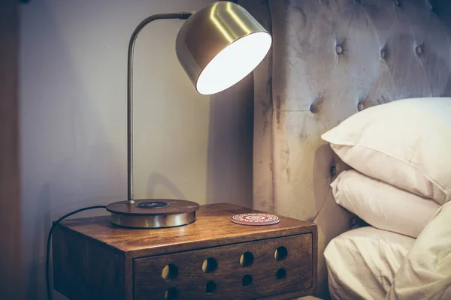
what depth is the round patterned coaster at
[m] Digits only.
1.5

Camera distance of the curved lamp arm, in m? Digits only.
1.5

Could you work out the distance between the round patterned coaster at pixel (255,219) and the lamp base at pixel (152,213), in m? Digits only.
0.2

